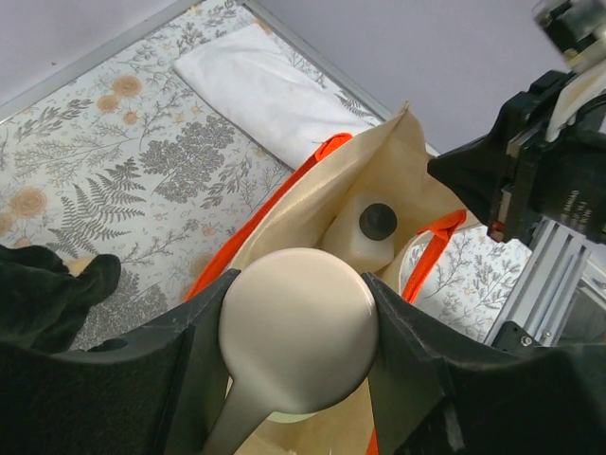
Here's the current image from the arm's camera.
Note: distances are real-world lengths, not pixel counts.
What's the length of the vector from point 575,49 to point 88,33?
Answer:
613 mm
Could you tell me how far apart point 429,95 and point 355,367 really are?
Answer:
627 mm
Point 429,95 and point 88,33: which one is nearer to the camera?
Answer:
Point 88,33
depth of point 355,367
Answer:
105 mm
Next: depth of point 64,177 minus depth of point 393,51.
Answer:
-129 mm
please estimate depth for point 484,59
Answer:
533 mm
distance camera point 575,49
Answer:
170 mm
